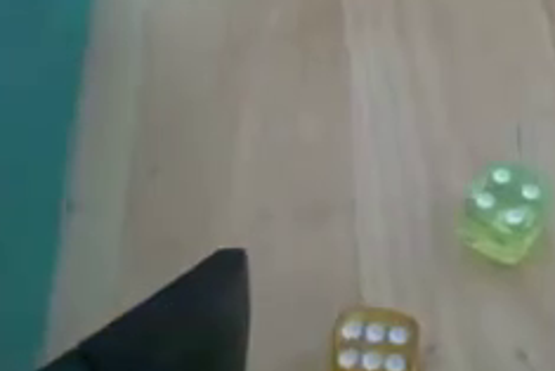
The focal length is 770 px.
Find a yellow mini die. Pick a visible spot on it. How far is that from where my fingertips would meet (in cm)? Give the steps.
Where the fingertips would meet: pixel (407, 274), depth ≈ 11.0 cm
Yellow mini die: pixel (379, 362), depth ≈ 12.1 cm
Forward = object depth - fingertip depth = 12.1 - 11.0 = 1.1 cm
Right of the fingertips ≈ -0.3 cm
Down from the fingertips ≈ 1.6 cm
Total distance = √(forward² + right² + down²) = √(1.1² + (-0.3)² + 1.6²) = 2.0 cm
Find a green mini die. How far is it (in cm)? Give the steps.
Location: (504, 213)
Opposite edges: (493, 260), (513, 163)
Size in the image = √((513 - 493)² + (260 - 163)²) = 99 px
Actual size ≈ 1.8 cm
Distance = focal length × actual size / size in the image = 770 × 1.8 / 99 = 14.0 cm
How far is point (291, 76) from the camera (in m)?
0.165
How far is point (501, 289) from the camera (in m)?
0.138
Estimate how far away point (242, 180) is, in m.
0.153
